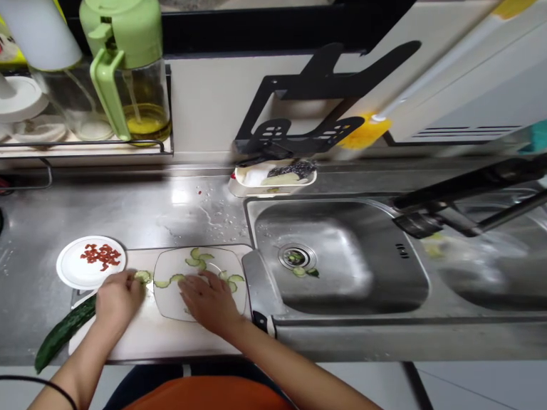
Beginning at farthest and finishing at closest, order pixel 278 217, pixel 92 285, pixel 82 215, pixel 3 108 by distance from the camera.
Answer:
pixel 278 217 → pixel 82 215 → pixel 92 285 → pixel 3 108

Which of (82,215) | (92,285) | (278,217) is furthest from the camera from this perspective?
(278,217)

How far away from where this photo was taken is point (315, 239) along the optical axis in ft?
2.734

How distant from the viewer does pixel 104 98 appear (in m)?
0.160

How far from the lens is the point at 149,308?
0.385 meters

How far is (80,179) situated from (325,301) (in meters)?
0.799

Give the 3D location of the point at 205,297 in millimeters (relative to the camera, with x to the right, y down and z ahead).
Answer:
(-103, 206, 369)

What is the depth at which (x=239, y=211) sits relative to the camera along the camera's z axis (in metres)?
0.575

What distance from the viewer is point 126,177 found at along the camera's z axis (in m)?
0.499

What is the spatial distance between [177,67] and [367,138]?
1.203ft

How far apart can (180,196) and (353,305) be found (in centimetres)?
62.5

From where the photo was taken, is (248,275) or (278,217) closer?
(248,275)

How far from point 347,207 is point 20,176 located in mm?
909

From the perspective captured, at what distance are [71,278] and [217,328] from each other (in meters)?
0.313

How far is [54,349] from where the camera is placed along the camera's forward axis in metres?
0.274

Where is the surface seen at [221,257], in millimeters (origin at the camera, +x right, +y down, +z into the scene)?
(-102, 149, 482)

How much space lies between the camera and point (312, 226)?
2.777 feet

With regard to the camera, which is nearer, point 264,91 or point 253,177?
point 264,91

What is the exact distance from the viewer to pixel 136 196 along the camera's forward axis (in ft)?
1.629

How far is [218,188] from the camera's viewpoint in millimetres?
585

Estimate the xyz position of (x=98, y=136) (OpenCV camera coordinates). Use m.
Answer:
(-0.234, -0.135, 0.259)

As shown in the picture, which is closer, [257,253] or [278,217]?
[257,253]

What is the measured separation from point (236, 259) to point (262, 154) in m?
0.286
